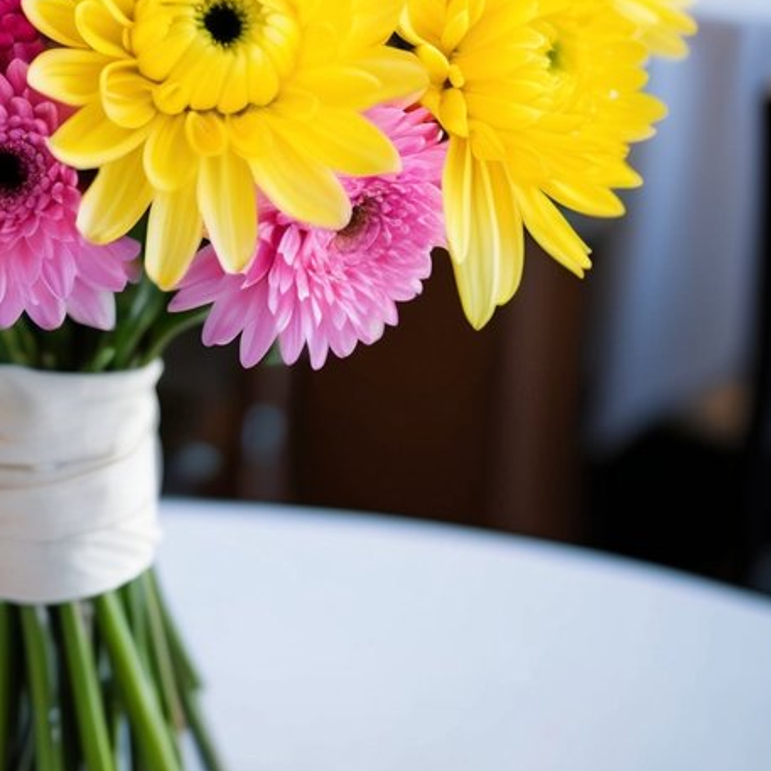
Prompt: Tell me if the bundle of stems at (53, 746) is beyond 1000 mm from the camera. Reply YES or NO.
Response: NO

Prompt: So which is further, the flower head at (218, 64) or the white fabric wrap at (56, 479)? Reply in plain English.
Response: Between the flower head at (218, 64) and the white fabric wrap at (56, 479), the more distant from the lens is the white fabric wrap.

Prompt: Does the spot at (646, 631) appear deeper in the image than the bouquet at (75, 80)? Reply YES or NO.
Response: YES

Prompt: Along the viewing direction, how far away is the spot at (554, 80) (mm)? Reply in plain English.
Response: The estimated depth of the spot at (554, 80) from the camera is 766 mm.

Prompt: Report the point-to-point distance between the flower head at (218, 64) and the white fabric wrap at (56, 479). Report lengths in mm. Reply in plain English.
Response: Measured point to point, the flower head at (218, 64) and the white fabric wrap at (56, 479) are 161 mm apart.

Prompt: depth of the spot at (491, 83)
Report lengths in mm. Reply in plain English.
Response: The spot at (491, 83) sits 760 mm from the camera.

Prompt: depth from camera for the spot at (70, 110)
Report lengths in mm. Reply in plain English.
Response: The distance from the camera to the spot at (70, 110) is 741 mm.

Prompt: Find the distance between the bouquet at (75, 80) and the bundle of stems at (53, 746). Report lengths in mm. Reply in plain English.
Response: The straight-line distance between the bouquet at (75, 80) and the bundle of stems at (53, 746) is 205 mm.

